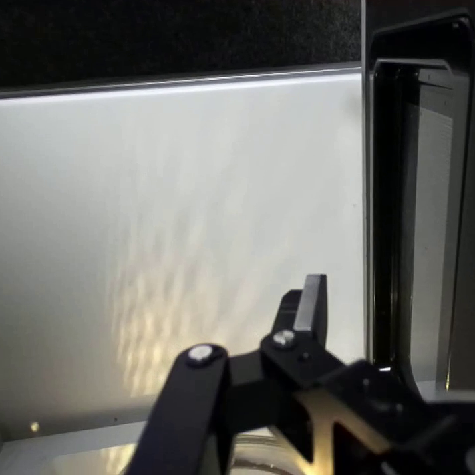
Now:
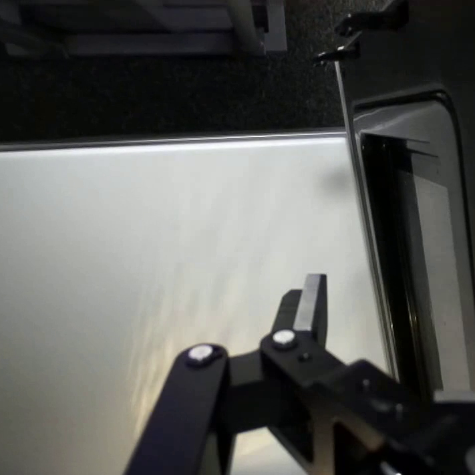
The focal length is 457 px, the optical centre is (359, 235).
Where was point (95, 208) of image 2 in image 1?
[56, 155]
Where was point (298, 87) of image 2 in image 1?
[284, 22]
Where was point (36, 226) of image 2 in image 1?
[3, 174]
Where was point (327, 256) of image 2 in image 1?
[284, 197]
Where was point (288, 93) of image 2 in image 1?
[274, 29]
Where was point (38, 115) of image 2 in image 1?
[22, 60]
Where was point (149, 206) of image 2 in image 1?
[108, 152]
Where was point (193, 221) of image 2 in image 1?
[152, 165]
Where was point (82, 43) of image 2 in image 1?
out of view
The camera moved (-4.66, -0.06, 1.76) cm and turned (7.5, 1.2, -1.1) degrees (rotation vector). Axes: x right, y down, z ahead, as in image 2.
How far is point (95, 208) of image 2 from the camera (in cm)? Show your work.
In image 1: (56, 155)
Lens distortion: small
Corrected for the turn = (56, 155) rotated by (-7.5, -1.2, 1.1) degrees = (48, 209)
Disparity in x = 48 - 95 = -47 px
Pixels from centre = 48 - 359 = -311 px
Depth = (focal length * move right - pixels from centre * move ahead) / disparity = (457 * (-4.66) - (-311) * 1.76) / (-47) = (-2129.62 - (-547.36)) / (-47) = -1582.26 / (-47) = 33.7 cm
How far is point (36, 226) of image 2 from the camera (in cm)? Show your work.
In image 1: (3, 174)
Lens distortion: small
Corrected for the turn = (3, 174) rotated by (-7.5, -1.2, 1.1) degrees = (-8, 227)
Disparity in x = -8 - 36 = -44 px
Pixels from centre = -8 - 359 = -367 px
Depth = (focal length * move right - pixels from centre * move ahead) / disparity = (457 * (-4.66) - (-367) * 1.76) / (-44) = (-2129.62 - (-645.92)) / (-44) = -1483.7 / (-44) = 33.7 cm
